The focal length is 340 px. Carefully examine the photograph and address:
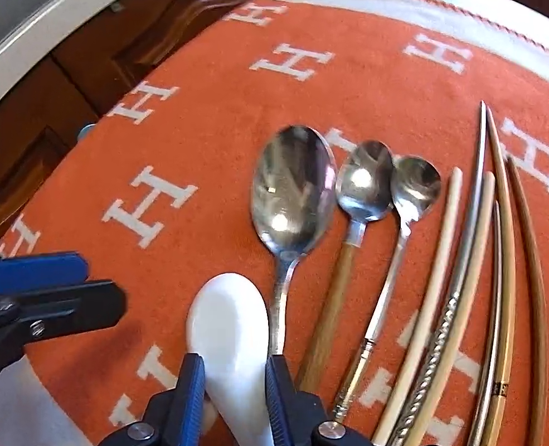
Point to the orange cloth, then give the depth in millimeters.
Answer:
(356, 83), 224 millimeters

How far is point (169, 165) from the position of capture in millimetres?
215

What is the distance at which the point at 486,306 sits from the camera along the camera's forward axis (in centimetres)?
13.6

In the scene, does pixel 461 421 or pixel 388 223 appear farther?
pixel 388 223

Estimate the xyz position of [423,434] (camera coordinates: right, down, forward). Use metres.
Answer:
(0.065, 0.083, 0.112)

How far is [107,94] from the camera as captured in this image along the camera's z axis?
0.361 metres

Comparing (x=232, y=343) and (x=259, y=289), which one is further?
(x=259, y=289)

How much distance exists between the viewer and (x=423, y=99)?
0.679ft

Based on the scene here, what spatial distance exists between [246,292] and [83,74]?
34.0 centimetres

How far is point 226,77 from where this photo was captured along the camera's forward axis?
0.254 metres

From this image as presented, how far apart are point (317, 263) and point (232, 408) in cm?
7.9

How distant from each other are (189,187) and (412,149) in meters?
0.135

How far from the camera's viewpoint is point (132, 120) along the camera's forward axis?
0.828ft

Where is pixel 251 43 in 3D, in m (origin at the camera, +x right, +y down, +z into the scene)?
(-0.015, -0.162, 0.277)

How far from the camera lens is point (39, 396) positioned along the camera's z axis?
148mm

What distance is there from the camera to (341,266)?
0.156m

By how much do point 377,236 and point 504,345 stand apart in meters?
0.082

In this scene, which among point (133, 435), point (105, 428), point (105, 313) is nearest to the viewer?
point (133, 435)

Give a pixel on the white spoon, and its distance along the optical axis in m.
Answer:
[233, 341], 0.120 m
